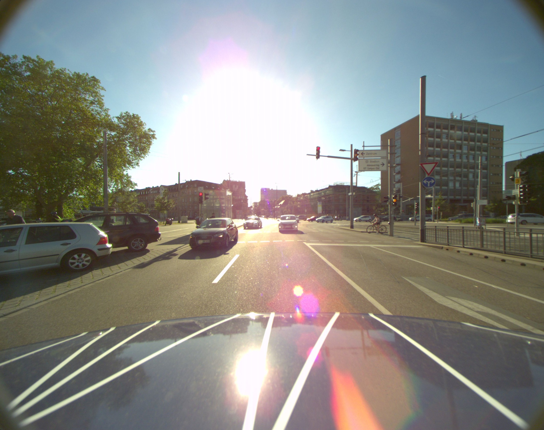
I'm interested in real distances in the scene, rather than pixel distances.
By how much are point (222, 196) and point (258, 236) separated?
25.7 ft

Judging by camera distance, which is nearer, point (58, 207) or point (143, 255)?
point (143, 255)

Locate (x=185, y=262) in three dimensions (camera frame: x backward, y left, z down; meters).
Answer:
(-7.01, 3.21, 1.65)

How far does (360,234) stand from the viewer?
15.7 m

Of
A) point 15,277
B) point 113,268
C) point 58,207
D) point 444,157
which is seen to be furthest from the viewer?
point 444,157

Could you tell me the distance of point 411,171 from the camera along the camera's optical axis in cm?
7309

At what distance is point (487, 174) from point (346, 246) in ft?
360

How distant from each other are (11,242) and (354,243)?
1259cm

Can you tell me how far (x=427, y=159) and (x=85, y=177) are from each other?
9458 cm

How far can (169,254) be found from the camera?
841cm

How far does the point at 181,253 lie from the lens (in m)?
8.48

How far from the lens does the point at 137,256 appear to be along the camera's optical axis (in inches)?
318

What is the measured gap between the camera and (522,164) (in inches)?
2269

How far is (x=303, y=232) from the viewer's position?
15955 mm

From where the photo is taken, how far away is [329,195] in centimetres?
7853

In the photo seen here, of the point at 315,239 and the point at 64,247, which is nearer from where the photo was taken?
the point at 64,247

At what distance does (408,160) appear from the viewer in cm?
7396

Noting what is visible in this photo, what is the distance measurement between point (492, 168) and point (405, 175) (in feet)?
124

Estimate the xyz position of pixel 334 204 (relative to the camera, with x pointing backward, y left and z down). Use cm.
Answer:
(-7595, -2444, -510)

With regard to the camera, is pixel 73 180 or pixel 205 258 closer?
pixel 205 258

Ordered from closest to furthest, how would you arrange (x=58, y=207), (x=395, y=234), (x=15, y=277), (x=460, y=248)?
(x=15, y=277)
(x=460, y=248)
(x=395, y=234)
(x=58, y=207)

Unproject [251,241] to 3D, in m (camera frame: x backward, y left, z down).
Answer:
(-11.60, 1.29, 1.50)

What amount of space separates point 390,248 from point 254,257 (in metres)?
6.59
